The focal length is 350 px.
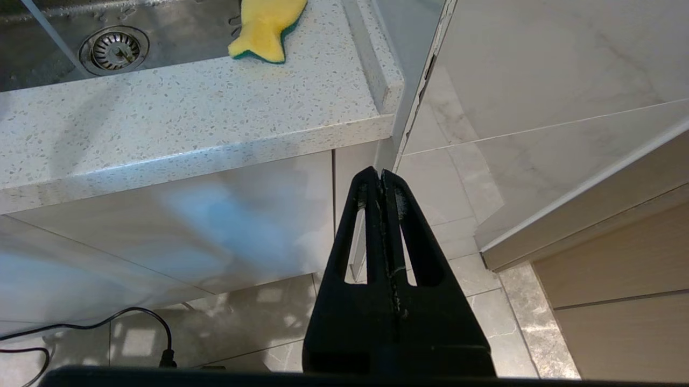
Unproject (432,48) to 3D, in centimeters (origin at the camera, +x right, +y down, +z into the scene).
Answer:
(5.5, -9.4, 22.4)

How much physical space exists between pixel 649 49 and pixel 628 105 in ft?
0.31

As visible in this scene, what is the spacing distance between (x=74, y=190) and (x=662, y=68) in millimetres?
527

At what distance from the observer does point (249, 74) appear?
33.1 centimetres

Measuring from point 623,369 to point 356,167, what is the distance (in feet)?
3.06

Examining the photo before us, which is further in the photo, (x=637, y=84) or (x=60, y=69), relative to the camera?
(x=60, y=69)

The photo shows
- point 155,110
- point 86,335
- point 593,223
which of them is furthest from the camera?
point 86,335

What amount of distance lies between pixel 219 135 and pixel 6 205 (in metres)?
0.19

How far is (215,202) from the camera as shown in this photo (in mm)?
438

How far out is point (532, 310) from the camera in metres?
1.02

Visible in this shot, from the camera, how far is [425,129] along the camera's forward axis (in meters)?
0.32

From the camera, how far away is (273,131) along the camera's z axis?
0.31m

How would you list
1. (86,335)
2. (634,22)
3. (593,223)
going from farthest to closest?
1. (86,335)
2. (593,223)
3. (634,22)

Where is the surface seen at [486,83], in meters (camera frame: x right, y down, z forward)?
(0.110, -0.087, 0.272)

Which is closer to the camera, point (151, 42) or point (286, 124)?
point (286, 124)

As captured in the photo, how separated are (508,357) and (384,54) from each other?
3.368ft

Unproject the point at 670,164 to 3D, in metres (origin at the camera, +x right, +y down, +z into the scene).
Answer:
(0.485, -0.044, 0.516)

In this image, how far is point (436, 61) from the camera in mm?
235

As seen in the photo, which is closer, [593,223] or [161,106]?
[161,106]

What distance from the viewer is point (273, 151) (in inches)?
12.68

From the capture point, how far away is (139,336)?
0.97 meters

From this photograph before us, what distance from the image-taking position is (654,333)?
0.74 metres

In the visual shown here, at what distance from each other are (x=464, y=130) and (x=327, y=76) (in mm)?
141
